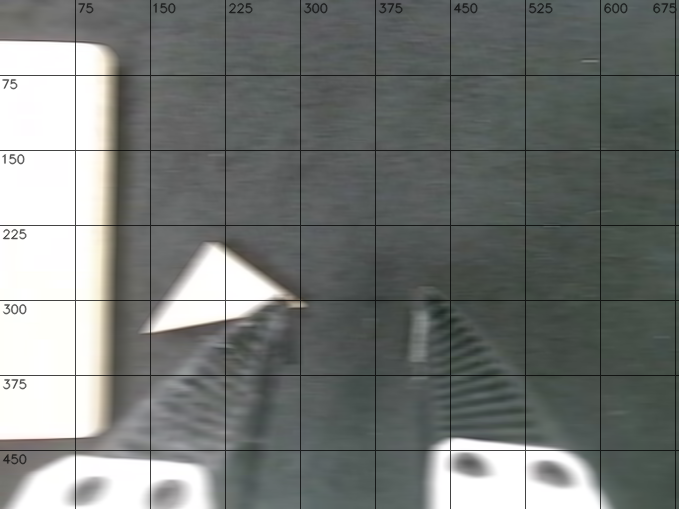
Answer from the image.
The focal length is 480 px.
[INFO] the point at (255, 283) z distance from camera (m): 0.155
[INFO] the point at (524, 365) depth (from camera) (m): 0.168
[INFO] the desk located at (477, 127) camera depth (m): 0.172
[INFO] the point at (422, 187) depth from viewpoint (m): 0.169
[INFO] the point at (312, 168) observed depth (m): 0.167
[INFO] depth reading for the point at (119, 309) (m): 0.160
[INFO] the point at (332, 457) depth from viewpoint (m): 0.161
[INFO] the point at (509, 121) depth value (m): 0.173
